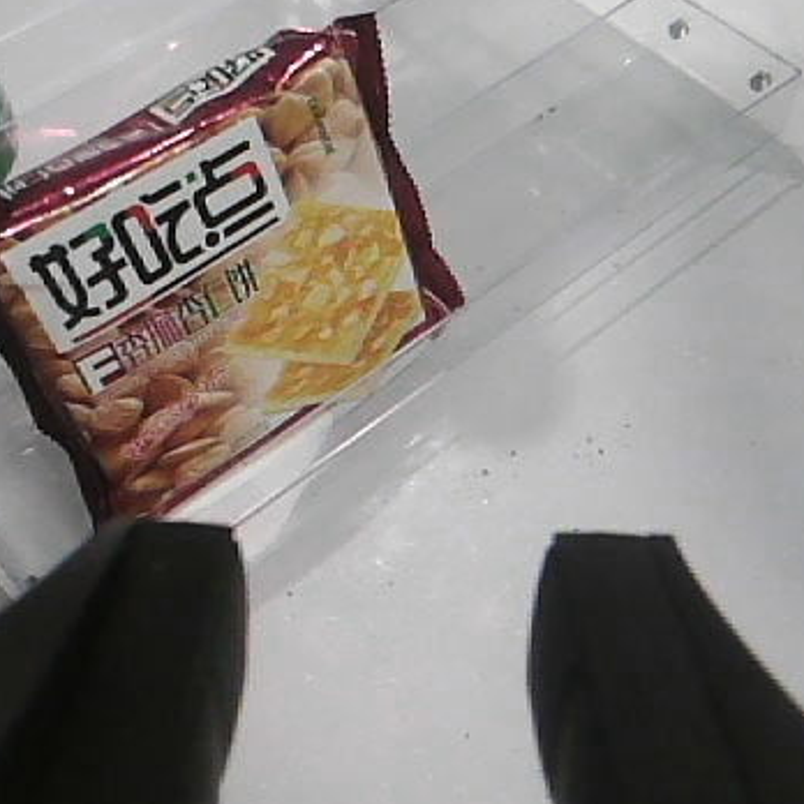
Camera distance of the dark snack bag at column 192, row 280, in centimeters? The range from the camera to the dark snack bag at column 192, row 280 is 32.9cm.
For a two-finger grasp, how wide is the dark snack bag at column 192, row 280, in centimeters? From the image, the width of the dark snack bag at column 192, row 280 is estimated at 13.5cm.
